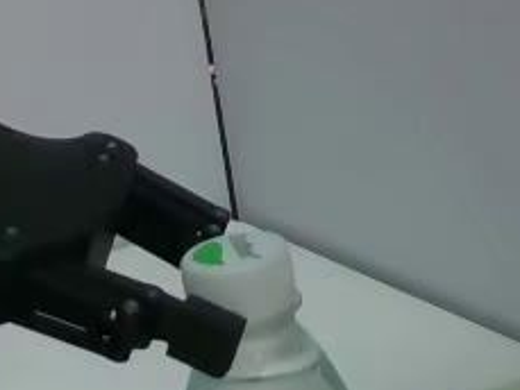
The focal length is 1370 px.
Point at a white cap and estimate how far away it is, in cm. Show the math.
Location: (237, 273)
Opposite edges: (184, 286), (291, 265)
Size in the image = √((291 − 184)² + (286 − 265)²) = 109 px
Physical size ≈ 3.2 cm
Depth = focal length × physical size / size in the image = 1370 × 3.2 / 109 = 40.2 cm
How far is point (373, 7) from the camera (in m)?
0.79
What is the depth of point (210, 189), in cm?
102.1
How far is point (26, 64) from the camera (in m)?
0.92
